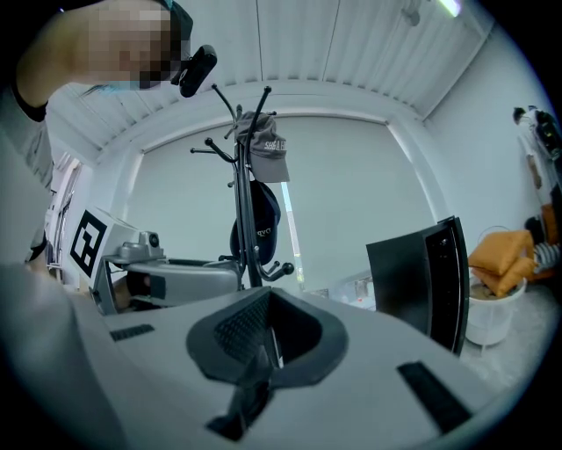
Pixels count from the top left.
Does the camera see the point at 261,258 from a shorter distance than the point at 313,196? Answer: Yes.
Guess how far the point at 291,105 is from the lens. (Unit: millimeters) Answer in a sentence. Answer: I'd estimate 1204 millimetres.
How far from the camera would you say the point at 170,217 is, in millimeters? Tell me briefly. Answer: 996 millimetres.
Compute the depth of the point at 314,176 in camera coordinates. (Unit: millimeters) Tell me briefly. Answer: Looks like 1083 millimetres.
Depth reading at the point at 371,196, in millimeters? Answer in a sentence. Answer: It's roughly 1057 millimetres from the lens.
